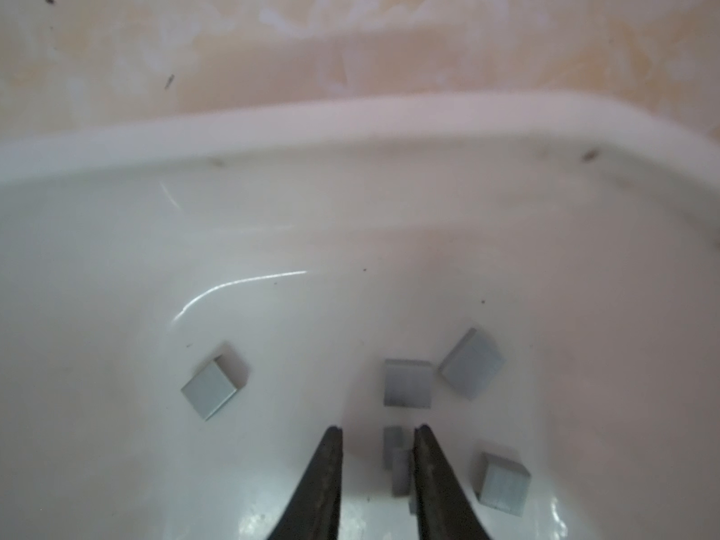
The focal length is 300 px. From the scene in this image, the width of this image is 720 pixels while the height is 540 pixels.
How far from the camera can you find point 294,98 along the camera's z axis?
108 millimetres

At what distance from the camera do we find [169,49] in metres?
0.112

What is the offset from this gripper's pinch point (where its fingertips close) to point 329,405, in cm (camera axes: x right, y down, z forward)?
(-1.4, -0.8, 0.7)

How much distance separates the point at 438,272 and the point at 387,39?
0.079 m

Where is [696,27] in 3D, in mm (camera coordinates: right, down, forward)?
(117, -79, 98)

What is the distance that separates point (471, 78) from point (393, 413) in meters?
0.110

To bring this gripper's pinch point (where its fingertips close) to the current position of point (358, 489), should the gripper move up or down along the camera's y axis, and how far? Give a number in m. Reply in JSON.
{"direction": "down", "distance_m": 0.018}

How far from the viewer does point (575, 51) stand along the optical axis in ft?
0.332

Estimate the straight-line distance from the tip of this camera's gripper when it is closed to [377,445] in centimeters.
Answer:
0.7

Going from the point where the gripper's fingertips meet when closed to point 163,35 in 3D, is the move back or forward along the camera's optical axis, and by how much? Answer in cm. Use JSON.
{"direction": "forward", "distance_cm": 1.8}

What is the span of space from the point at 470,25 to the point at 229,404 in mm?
148

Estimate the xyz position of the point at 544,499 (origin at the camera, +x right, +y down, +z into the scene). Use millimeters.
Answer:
(60, 70, 94)

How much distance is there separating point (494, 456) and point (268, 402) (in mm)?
76

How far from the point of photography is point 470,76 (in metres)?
0.104

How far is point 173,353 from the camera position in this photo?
10.6 centimetres

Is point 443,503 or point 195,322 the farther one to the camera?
point 195,322

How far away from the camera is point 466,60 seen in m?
0.104

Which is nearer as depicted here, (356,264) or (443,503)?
(443,503)

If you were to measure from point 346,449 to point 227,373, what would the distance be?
0.150 ft

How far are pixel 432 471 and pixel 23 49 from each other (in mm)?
188

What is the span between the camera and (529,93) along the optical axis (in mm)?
102

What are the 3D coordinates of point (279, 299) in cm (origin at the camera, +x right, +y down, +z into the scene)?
(-2.7, 0.9, 10.3)

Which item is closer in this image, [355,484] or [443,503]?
[443,503]

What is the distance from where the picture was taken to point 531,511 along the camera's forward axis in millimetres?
95

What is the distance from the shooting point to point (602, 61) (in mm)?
101
